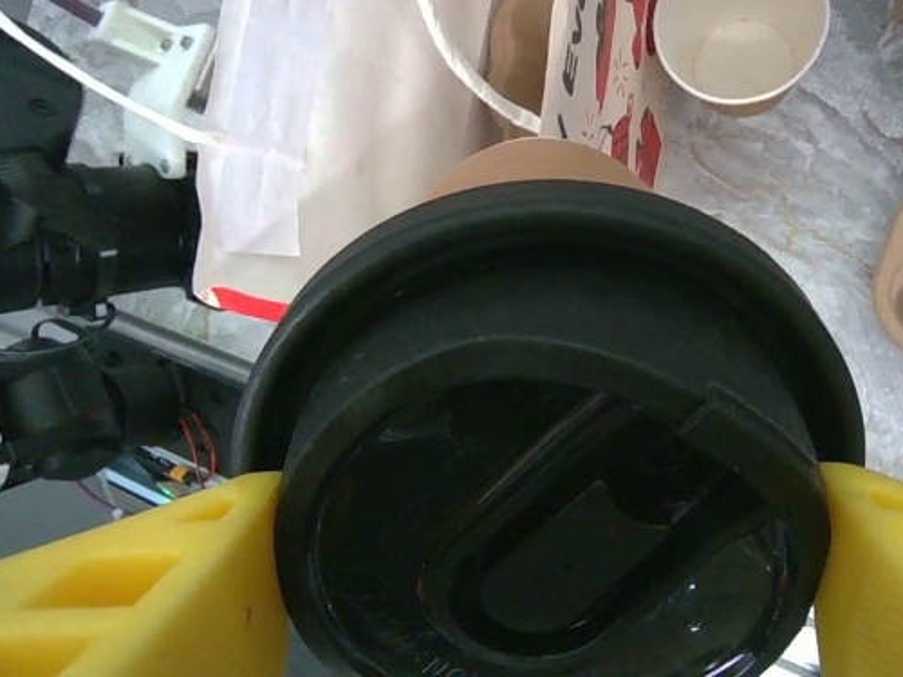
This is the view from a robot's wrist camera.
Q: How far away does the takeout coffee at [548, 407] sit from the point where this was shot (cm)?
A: 7.8
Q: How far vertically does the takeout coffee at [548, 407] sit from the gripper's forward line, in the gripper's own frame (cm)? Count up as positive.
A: 2.2
